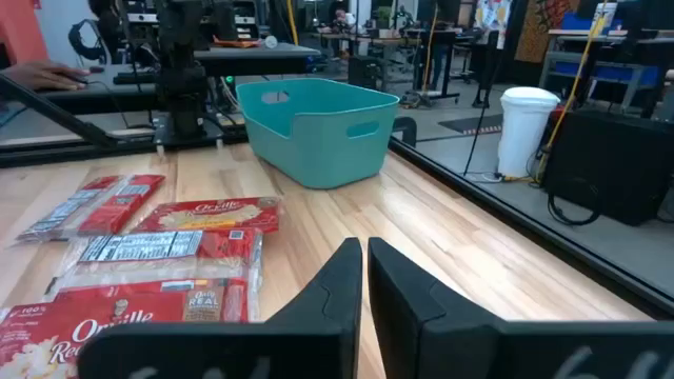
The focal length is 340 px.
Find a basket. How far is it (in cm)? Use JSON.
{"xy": [319, 120], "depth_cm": 44.3}
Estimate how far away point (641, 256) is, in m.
1.70
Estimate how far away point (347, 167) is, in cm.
50.2
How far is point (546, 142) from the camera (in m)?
2.46
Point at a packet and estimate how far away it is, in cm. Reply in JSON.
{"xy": [251, 212], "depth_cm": 41.4}
